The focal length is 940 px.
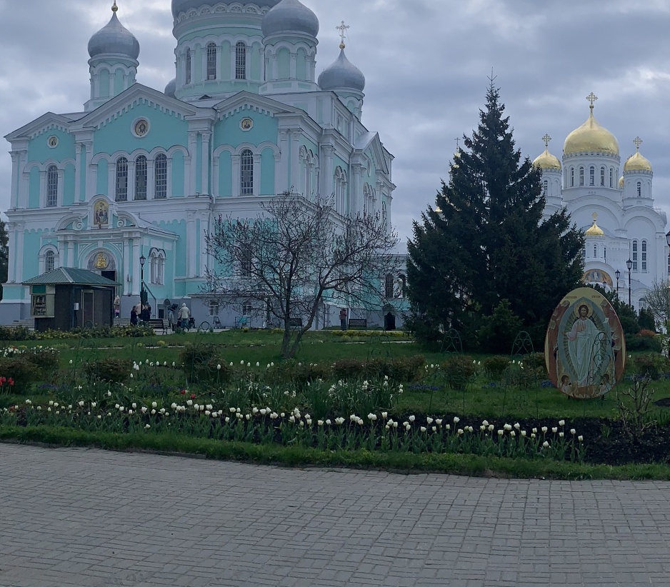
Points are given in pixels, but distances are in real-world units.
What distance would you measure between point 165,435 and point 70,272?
34.1 m

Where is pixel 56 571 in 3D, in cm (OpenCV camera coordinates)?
(-165, 165, 588)

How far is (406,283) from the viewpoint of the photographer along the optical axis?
2737 centimetres

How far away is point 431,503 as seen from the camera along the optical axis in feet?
25.6

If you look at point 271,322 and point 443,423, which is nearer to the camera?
point 443,423

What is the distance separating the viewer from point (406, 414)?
11.1 metres

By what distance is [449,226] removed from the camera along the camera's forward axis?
27083mm

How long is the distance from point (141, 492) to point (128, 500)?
0.35 meters

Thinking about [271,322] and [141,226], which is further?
[141,226]

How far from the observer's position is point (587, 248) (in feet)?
252

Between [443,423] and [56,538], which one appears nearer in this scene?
[56,538]

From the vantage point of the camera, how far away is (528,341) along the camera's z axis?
77.9ft

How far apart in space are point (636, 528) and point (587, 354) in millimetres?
6752

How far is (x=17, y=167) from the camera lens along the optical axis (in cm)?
5690

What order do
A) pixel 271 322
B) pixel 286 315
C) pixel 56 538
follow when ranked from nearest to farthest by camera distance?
1. pixel 56 538
2. pixel 286 315
3. pixel 271 322

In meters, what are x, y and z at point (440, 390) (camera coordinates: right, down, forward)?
(1.62, 1.47, 14.47)

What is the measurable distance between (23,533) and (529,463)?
4.57 m

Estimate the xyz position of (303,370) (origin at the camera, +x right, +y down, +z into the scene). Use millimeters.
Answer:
(-432, 1092, 13683)

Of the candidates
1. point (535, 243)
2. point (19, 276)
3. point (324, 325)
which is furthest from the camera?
point (19, 276)

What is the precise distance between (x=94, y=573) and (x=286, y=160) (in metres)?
46.0

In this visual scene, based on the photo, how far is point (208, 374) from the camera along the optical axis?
46.0 feet

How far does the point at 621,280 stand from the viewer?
3094 inches

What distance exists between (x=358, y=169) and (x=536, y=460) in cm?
5061
